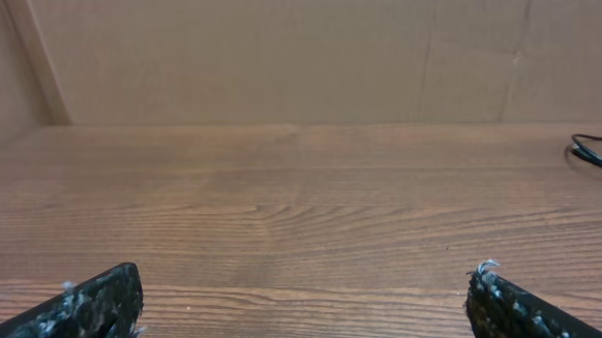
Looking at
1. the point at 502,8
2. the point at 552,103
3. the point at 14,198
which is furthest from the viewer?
the point at 552,103

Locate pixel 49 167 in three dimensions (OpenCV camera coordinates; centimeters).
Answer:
(-38.7, -0.2, 52.3)

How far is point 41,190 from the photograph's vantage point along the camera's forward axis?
467 mm

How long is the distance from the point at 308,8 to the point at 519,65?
0.364 metres

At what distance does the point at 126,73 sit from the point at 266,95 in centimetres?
25.4

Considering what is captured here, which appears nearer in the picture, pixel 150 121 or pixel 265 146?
pixel 265 146

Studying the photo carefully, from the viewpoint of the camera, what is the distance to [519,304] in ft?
0.237

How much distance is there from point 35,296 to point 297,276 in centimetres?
23.9

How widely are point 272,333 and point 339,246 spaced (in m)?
0.113

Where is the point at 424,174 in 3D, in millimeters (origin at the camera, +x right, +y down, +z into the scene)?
(169, 7, 455)

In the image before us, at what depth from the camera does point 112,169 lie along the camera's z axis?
20.06 inches

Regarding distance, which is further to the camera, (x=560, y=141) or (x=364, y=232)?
(x=560, y=141)

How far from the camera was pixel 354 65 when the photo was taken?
569mm

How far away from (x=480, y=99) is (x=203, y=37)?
1.611 ft

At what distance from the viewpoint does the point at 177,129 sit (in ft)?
2.055

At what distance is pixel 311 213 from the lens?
39.4cm

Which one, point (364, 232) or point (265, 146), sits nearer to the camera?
point (364, 232)

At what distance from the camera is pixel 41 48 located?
1.963 feet

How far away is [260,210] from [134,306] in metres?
0.311

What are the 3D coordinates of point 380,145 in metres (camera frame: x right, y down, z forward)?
(0.127, -0.038, 0.534)

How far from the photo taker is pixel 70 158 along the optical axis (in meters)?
0.547

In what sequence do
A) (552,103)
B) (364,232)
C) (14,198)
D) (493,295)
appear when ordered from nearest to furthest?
1. (493,295)
2. (364,232)
3. (14,198)
4. (552,103)

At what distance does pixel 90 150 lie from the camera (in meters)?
0.570
